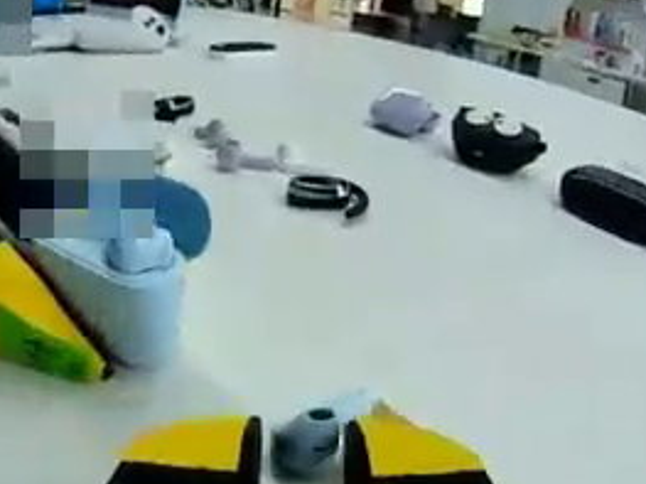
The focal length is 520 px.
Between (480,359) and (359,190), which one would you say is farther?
(359,190)

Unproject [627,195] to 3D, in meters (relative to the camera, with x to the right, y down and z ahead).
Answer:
(0.192, -0.024, 0.286)

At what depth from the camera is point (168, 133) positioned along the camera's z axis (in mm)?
335

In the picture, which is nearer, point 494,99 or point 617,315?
point 617,315

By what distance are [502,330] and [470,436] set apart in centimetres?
5.9

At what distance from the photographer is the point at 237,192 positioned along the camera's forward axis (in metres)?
0.267

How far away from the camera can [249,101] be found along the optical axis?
17.44 inches

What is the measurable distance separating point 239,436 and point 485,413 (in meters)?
0.081

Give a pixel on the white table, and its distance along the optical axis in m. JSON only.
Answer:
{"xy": [598, 359], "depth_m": 0.175}

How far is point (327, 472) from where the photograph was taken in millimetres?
122

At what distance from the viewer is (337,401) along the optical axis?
0.127 meters

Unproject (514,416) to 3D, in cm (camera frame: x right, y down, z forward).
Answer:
(5.9, 5.5, 14.7)

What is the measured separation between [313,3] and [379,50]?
15.725 ft

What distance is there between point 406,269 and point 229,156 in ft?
0.412

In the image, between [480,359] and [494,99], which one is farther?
[494,99]

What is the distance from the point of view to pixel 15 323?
12.0 centimetres

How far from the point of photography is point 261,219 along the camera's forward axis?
242 millimetres

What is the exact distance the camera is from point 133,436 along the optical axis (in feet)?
0.398
